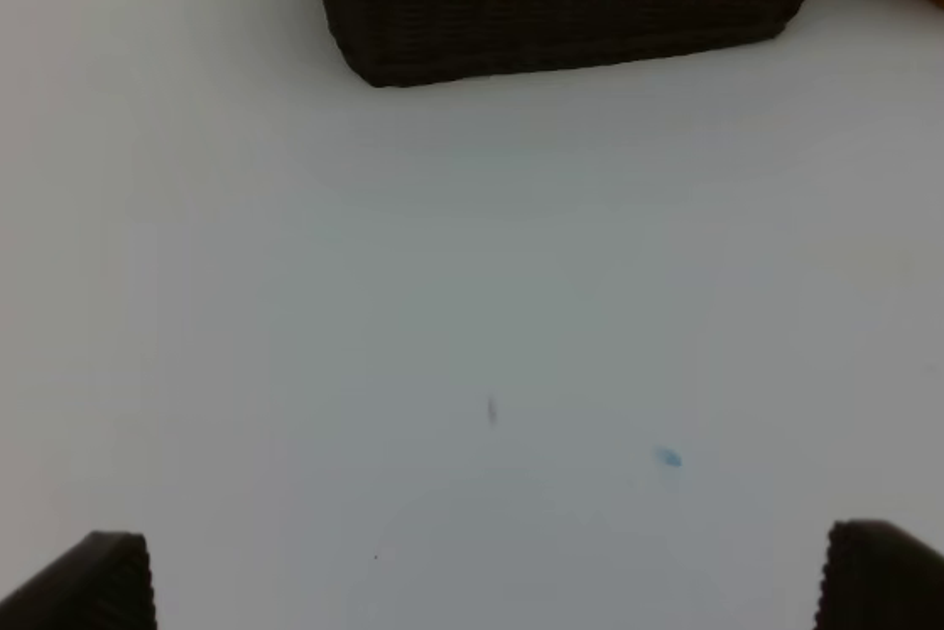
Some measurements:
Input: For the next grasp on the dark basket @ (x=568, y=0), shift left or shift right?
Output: Right
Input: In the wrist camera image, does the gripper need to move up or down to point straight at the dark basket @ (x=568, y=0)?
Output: Up
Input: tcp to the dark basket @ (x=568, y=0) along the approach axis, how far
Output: 16.9in
